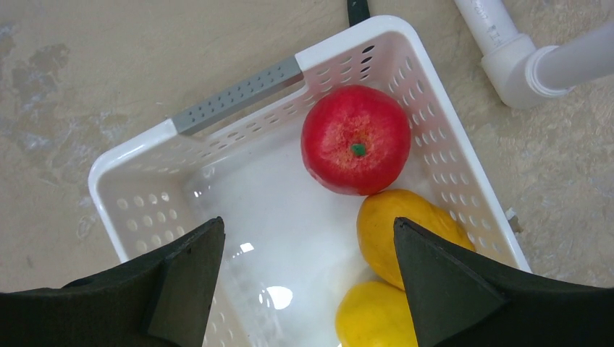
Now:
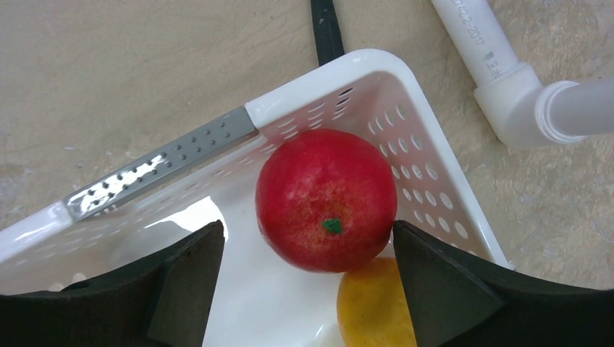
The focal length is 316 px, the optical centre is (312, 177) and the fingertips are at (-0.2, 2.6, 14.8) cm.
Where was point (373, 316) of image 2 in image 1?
[383, 225]
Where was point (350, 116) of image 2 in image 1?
[374, 80]
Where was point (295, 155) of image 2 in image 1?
[333, 99]
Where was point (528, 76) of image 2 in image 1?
[526, 44]
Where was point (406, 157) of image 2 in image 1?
[416, 105]
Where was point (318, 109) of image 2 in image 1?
[347, 64]
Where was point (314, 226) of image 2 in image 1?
[345, 149]
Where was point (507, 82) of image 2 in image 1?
[507, 49]
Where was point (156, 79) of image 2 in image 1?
[224, 51]
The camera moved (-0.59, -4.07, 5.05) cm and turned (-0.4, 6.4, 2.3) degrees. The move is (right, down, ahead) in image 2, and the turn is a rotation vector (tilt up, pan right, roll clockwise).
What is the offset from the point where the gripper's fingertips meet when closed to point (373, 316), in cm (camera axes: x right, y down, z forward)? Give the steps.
Same point in image 1: (383, 225)
Lens distortion: small
With the camera's turn undone = (383, 225) rotated by (0.4, -6.4, -2.3) degrees = (348, 220)
Disparity in y = 220 - 316 = -96 px
Pixels from centre = 220 - 177 = 43 px
Depth = (focal length * move down - pixels from centre * move ahead) / disparity = (316 * (-4.07) - 43 * 5.05) / (-96) = (-1286.12 - 217.15) / (-96) = -1503.27 / (-96) = 15.7 cm
Right of the camera = (x - centre x) * depth / focal length = (373 - 312) * 15.7 / 316 = 3.0 cm
Down from the camera = (y - centre y) * depth / focal length = (316 - 177) * 15.7 / 316 = 6.9 cm
From the fingertips = (right, down, depth) - fingertips = (3.0, 6.9, 15.7) - (-0.2, 2.6, 14.8) = (3.2, 4.3, 0.9) cm
Between the fingers? no
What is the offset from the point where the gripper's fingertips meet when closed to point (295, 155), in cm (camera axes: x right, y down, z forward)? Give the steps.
Same point in image 1: (333, 99)
Lens distortion: small
With the camera's turn undone = (333, 99) rotated by (0.4, -6.4, -2.3) degrees = (294, 97)
Disparity in y = 97 - 155 = -58 px
Pixels from centre = 97 - 177 = -80 px
Depth = (focal length * move down - pixels from centre * move ahead) / disparity = (316 * (-4.07) - (-80) * 5.05) / (-58) = (-1286.12 - (-404)) / (-58) = -882.12 / (-58) = 15.2 cm
Right of the camera = (x - centre x) * depth / focal length = (295 - 312) * 15.2 / 316 = -0.8 cm
Down from the camera = (y - centre y) * depth / focal length = (155 - 177) * 15.2 / 316 = -1.1 cm
From the fingertips = (right, down, depth) - fingertips = (-0.8, -1.1, 15.2) - (-0.2, 2.6, 14.8) = (-0.6, -3.7, 0.4) cm
Between the fingers? no
